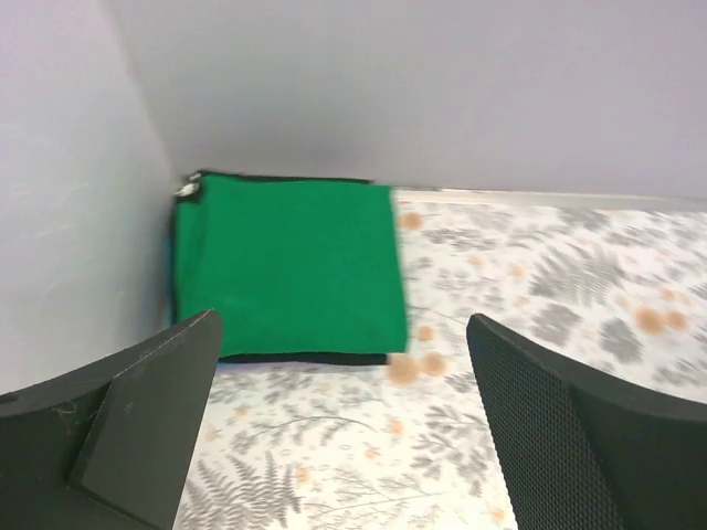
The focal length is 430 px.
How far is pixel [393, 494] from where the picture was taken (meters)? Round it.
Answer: about 0.47 meters
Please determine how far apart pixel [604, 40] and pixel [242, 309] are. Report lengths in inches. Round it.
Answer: about 18 inches
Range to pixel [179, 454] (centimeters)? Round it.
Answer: about 11 centimeters
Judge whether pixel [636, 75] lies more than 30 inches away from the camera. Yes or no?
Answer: no
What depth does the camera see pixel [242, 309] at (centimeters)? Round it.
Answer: about 44 centimeters
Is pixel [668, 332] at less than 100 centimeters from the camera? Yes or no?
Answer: yes
